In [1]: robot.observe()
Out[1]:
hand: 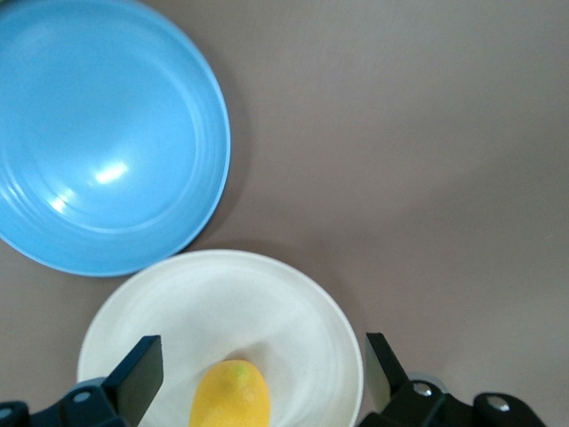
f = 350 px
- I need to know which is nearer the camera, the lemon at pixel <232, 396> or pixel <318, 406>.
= lemon at pixel <232, 396>
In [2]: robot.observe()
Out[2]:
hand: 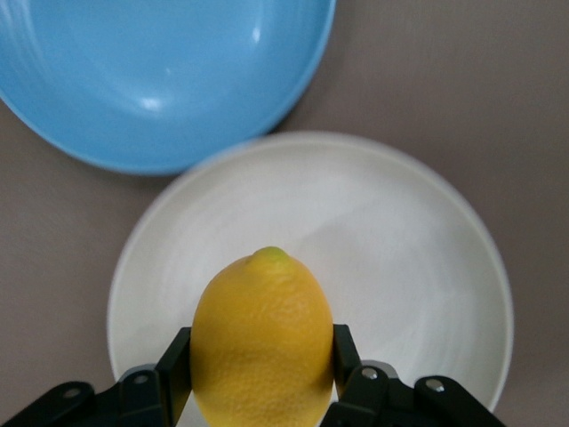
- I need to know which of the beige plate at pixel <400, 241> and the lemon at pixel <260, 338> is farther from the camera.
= beige plate
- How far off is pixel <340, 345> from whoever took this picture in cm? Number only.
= 13.6
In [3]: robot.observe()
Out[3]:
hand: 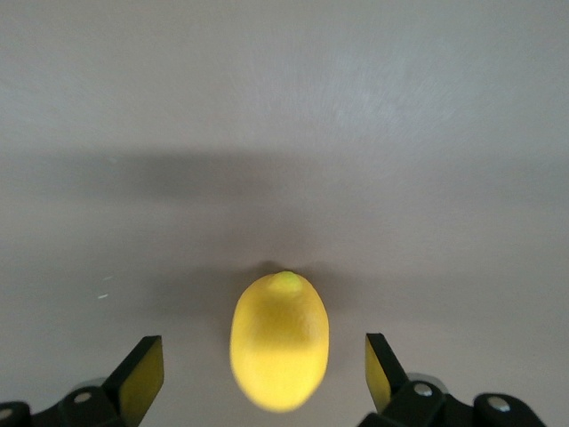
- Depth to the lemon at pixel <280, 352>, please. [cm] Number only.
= 18.9
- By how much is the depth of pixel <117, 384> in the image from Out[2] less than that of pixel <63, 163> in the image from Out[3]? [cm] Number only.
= 10.2
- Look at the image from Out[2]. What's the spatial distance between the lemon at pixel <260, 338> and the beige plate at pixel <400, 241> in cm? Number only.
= 11.2
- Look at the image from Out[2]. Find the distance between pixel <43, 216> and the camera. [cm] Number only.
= 21.8
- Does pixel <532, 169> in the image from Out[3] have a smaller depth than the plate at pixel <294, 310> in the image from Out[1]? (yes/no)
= Yes.
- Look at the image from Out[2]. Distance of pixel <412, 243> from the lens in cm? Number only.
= 19.6
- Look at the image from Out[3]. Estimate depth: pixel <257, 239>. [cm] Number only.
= 22.9
